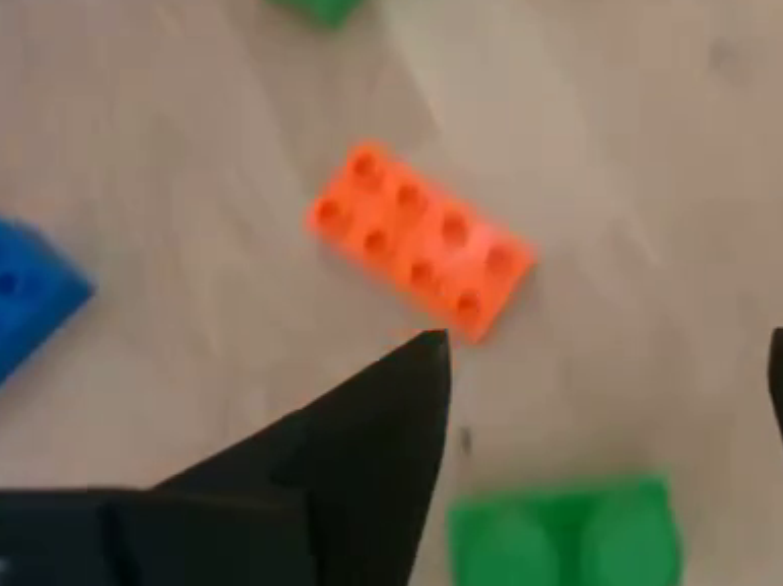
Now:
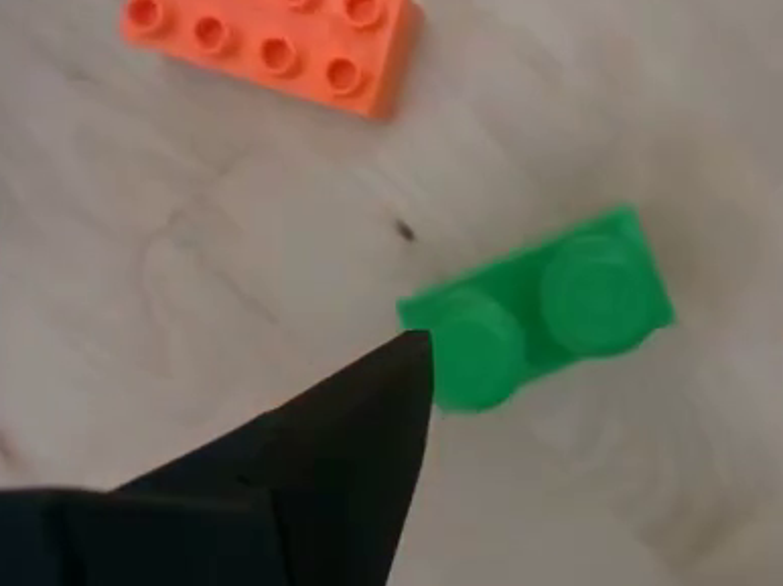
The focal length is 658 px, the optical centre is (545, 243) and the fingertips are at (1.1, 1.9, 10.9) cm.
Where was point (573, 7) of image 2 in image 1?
[652, 297]
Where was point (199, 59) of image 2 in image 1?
[361, 262]
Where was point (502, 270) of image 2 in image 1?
[546, 504]
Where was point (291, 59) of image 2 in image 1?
[431, 282]
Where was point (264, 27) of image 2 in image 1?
[419, 252]
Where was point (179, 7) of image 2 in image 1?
[358, 218]
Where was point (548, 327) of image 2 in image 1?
[581, 567]
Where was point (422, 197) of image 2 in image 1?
[490, 416]
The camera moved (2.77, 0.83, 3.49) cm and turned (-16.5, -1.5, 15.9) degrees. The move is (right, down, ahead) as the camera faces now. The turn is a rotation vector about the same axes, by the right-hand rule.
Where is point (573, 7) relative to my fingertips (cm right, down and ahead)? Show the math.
Same point in image 1: (652, 297)
Lens distortion: small
Corrected for the turn = (652, 297) rotated by (16.5, 1.5, -15.9) degrees = (657, 72)
Disparity in x = 657 − 573 = 84 px
Pixels from centre = 657 − 545 = 112 px
Depth = (focal length × move right − pixels from centre × move ahead) ÷ disparity = (658 × 2.77 − 112 × 3.49) ÷ 84 = (1822.66 − 390.88) ÷ 84 = 1431.78 ÷ 84 = 17.0 cm
Right of the camera = (x − centre x) × depth ÷ focal length = (573 − 545) × 17.0 ÷ 658 = 0.7 cm
Down from the camera = (y − centre y) × depth ÷ focal length = (7 − 243) × 17.0 ÷ 658 = -6.1 cm
From the fingertips = (right, down, depth) − fingertips = (0.7, -6.1, 17.0) − (1.1, 1.9, 10.9) = (-0.4, -8.0, 6.1) cm
If I closed now, would that point be between the fingertips? no
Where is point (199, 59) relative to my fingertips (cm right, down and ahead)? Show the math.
Same point in image 1: (361, 262)
Lens distortion: small
Corrected for the turn = (361, 262) rotated by (16.5, 1.5, -15.9) degrees = (361, 121)
Disparity in x = 361 − 199 = 162 px
Pixels from centre = 361 − 545 = -184 px
Depth = (focal length × move right − pixels from centre × move ahead) ÷ disparity = (658 × 2.77 − (-184) × 3.49) ÷ 162 = (1822.66 − (-642.16)) ÷ 162 = 2464.82 ÷ 162 = 15.2 cm
Right of the camera = (x − centre x) × depth ÷ focal length = (199 − 545) × 15.2 ÷ 658 = -8.0 cm
Down from the camera = (y − centre y) × depth ÷ focal length = (59 − 243) × 15.2 ÷ 658 = -4.3 cm
From the fingertips = (right, down, depth) − fingertips = (-8.0, -4.3, 15.2) − (1.1, 1.9, 10.9) = (-9.1, -6.2, 4.3) cm
If I closed now, would that point be between the fingertips? no
